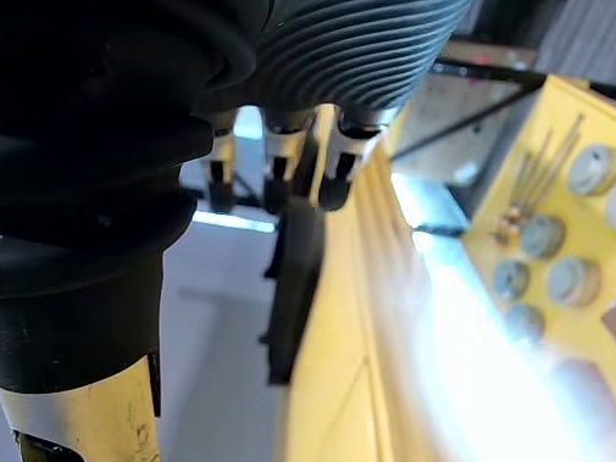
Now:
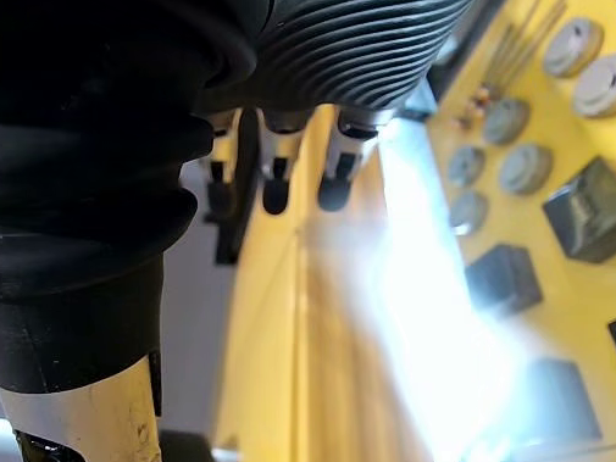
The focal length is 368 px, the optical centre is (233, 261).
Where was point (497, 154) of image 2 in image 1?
[540, 267]
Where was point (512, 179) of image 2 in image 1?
[563, 292]
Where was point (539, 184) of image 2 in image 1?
[592, 296]
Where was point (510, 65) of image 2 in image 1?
[535, 186]
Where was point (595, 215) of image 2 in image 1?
out of view
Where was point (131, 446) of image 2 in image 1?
on the gripper
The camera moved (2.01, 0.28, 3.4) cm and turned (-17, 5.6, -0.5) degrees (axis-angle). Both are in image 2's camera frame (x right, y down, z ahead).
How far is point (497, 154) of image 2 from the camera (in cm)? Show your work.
Match in image 1: (540, 267)
Lens distortion: small
Corrected for the turn = (540, 267) rotated by (17, -5.6, 0.5) degrees = (494, 161)
Parallax in y = 161 - 154 = 7 px, too small to triangulate
Estimated depth ~ 65.4 cm
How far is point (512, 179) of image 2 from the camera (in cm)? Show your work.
Match in image 1: (563, 292)
Lens distortion: small
Corrected for the turn = (563, 292) rotated by (17, -5.6, 0.5) degrees = (508, 186)
Parallax in y = 186 - 179 = 7 px, too small to triangulate
Estimated depth ~ 61.1 cm
